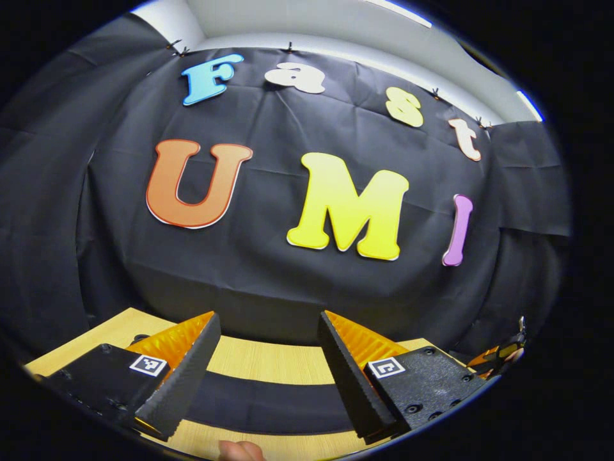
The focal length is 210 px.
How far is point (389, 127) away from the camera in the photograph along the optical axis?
58.0cm

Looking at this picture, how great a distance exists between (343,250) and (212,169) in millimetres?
437

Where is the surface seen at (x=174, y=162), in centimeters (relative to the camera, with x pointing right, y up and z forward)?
(-38.2, 23.3, 48.0)

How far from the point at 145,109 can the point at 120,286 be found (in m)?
0.713

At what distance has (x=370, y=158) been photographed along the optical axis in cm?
56.4

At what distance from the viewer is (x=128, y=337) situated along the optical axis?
0.992 feet

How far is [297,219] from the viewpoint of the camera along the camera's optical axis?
1.733 feet

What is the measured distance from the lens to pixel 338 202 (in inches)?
21.36

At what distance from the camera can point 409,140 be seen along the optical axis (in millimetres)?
581

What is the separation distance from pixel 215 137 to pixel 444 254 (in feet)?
2.741

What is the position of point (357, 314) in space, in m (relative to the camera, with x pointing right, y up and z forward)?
(0.158, -0.276, 0.544)

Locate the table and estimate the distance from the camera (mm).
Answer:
(263, 359), 430 mm

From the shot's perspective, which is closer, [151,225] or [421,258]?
[151,225]

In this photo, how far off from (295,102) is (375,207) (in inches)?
17.63

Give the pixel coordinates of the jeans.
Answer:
(263, 400)

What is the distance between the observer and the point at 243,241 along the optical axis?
19.90 inches

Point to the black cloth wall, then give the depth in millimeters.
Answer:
(263, 287), 505 millimeters

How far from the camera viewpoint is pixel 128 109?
0.385 m
